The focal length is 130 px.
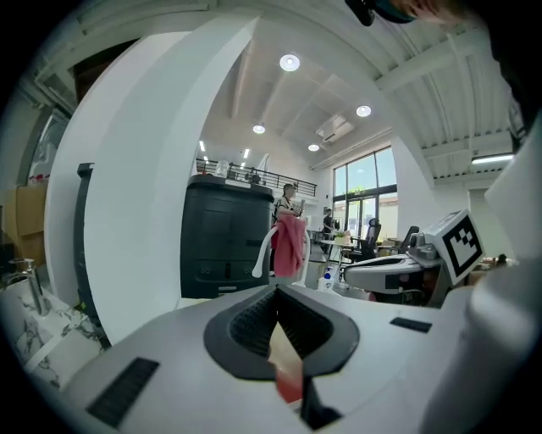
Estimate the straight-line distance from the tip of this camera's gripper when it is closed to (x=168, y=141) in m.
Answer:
0.359

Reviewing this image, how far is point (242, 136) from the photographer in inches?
193.08

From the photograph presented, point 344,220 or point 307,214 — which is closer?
point 344,220

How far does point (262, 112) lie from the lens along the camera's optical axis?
416.9 centimetres

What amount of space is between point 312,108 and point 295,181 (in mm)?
3303

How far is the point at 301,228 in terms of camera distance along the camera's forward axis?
40.6 centimetres

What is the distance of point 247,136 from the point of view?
4.959 m

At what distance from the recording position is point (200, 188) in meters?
0.578

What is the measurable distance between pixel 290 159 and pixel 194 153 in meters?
6.137

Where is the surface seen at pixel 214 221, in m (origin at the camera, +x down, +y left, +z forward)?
(0.008, 0.294, 0.608)

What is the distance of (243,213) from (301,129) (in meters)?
5.787

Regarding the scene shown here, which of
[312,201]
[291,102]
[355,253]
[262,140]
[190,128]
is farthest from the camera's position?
[312,201]

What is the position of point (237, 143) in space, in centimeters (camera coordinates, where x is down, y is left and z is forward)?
(-331.3, 154.6, 493.9)

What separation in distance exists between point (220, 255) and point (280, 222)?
410 millimetres

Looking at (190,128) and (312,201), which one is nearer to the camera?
(190,128)

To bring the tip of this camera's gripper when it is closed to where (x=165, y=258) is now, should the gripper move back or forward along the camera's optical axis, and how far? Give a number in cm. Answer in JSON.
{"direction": "forward", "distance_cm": 18.2}

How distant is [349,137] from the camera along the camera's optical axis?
428.0 centimetres

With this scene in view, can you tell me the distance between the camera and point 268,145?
5336 mm

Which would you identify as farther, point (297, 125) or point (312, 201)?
point (312, 201)

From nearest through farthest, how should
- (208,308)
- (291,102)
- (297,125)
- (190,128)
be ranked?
(208,308) < (190,128) < (291,102) < (297,125)

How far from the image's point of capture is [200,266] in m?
0.574

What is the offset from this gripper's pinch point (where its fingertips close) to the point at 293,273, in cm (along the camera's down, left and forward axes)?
(12.1, -5.8, 28.9)

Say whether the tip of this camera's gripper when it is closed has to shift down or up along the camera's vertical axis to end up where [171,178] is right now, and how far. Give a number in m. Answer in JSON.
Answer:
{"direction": "up", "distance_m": 0.166}

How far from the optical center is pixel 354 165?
491.6 centimetres

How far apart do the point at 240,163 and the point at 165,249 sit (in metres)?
5.781

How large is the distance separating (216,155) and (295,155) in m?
3.715

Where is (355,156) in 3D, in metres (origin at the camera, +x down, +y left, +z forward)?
(-2.689, -3.445, 4.514)
